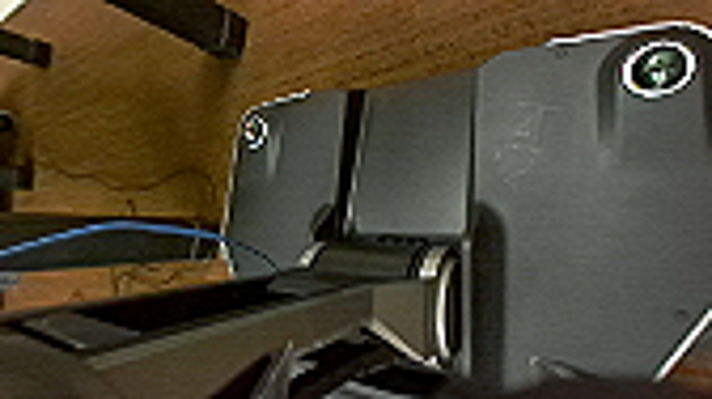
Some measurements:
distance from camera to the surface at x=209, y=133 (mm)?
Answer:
Approx. 1039 mm
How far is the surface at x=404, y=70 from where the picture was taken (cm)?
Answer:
Approx. 73.4 cm
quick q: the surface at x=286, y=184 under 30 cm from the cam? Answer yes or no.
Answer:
No
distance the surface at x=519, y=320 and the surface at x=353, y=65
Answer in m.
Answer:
Approx. 0.637 m
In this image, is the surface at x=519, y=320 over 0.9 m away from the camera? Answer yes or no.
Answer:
No
